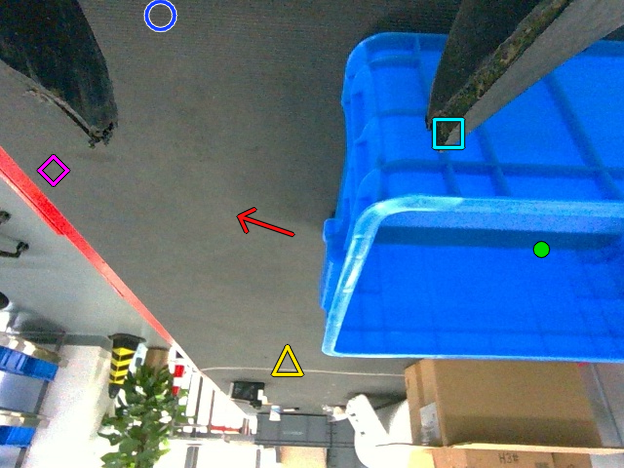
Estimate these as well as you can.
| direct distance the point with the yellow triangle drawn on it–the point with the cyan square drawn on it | 50.8 in |
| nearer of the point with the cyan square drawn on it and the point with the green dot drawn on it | The point with the cyan square drawn on it |
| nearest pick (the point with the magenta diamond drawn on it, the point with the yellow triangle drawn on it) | The point with the magenta diamond drawn on it |
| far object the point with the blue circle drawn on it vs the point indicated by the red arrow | The point indicated by the red arrow |
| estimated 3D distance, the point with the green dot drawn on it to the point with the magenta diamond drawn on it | 25.6 in |
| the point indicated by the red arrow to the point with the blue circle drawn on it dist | 11.2 in |
